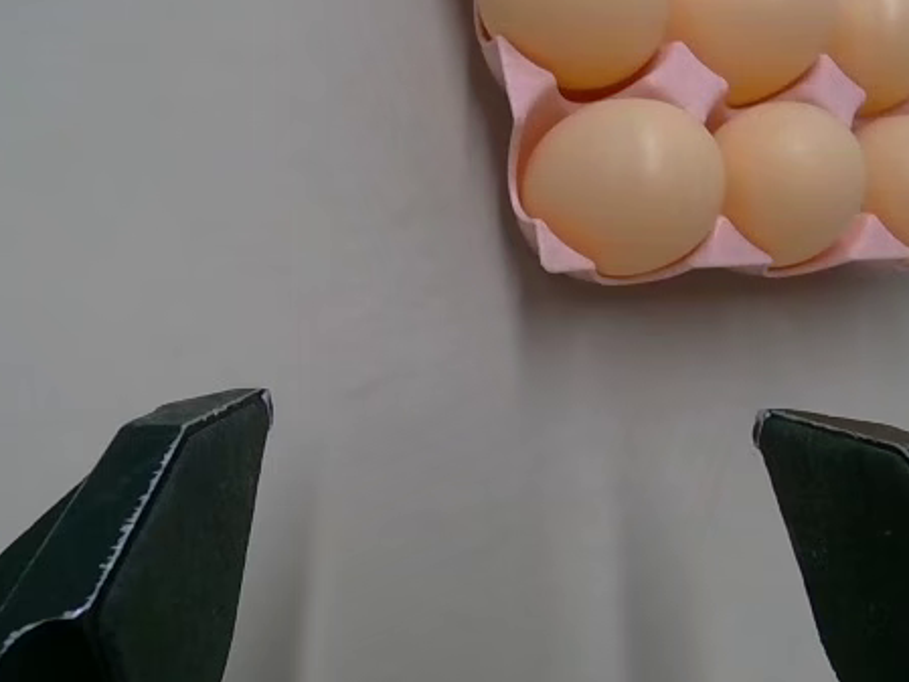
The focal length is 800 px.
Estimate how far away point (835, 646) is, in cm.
8.6
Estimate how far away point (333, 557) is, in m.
0.16
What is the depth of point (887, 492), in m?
0.07
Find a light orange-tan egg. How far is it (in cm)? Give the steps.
Location: (792, 162)
Endpoints: (785, 103), (802, 260)
Span in pixels = sqrt((802 - 785)^2 + (260 - 103)^2) = 158 px
Real span ≈ 3.7 cm
Depth = focal length * real span / span in pixels = 800 * 3.7 / 158 = 18.7 cm
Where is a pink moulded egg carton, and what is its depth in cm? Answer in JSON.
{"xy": [677, 77], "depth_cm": 19.0}
